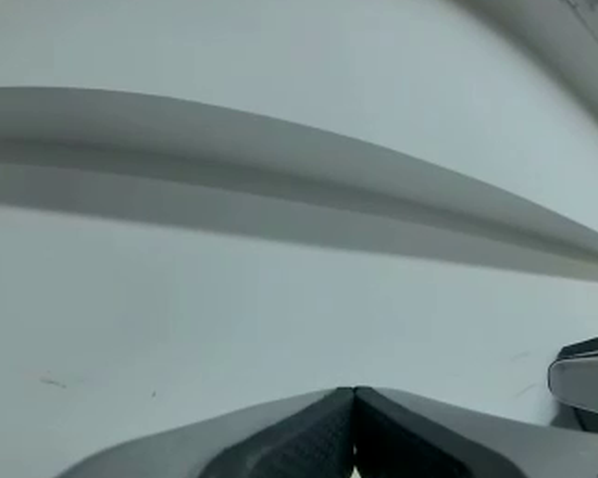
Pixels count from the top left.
**Question:** How far from the camera would you say the point at (393, 312) is, in cm?
**Answer:** 55.1 cm

**Question:** Find the distance between the point at (345, 339) and the camera. Use cm.
**Answer:** 50.4 cm

**Question:** How far back from the lens is the point at (465, 338), in cm?
**Answer:** 57.5 cm

**Question:** Range to the point at (332, 234), in cm?
**Answer:** 57.8 cm

**Question:** How far apart, point to point, are the point at (332, 234) and the point at (304, 228), in cm?
**Answer:** 6.0 cm

